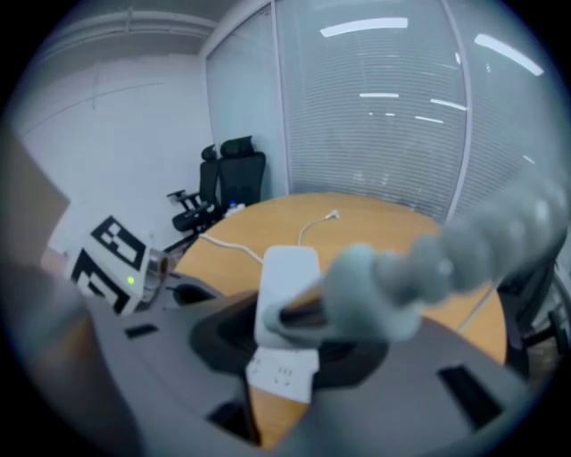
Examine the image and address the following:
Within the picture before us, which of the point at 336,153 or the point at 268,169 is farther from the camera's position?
the point at 268,169

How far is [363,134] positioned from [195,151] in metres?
1.766

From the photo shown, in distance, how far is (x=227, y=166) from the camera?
3.660 ft

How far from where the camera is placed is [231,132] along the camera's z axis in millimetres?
1143

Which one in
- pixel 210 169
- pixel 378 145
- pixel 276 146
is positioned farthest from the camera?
pixel 210 169

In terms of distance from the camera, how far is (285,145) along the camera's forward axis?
2.875 feet

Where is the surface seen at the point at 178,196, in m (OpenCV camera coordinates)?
(-1.336, -0.348, 1.350)

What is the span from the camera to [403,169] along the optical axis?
0.529 m

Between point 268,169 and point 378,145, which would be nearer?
point 378,145

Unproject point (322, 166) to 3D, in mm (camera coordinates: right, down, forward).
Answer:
(216, -377, 806)

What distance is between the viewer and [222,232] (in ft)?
1.474

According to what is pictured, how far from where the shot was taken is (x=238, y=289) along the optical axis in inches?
9.88

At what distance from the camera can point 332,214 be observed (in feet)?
1.612

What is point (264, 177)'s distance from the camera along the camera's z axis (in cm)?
117.2

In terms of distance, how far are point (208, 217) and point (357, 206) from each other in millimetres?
1422

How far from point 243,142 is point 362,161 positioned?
907 millimetres

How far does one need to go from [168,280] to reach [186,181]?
1.796 meters
